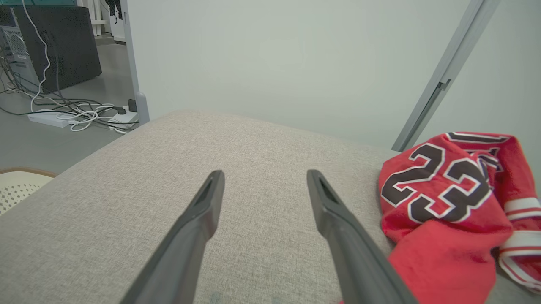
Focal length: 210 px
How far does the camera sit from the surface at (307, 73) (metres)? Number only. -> 0.646
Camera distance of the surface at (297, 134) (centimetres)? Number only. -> 43.3
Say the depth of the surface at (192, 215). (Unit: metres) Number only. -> 0.076
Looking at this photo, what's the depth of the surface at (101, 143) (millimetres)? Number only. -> 916
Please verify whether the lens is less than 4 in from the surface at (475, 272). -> No
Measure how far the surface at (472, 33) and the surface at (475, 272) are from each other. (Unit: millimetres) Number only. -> 648
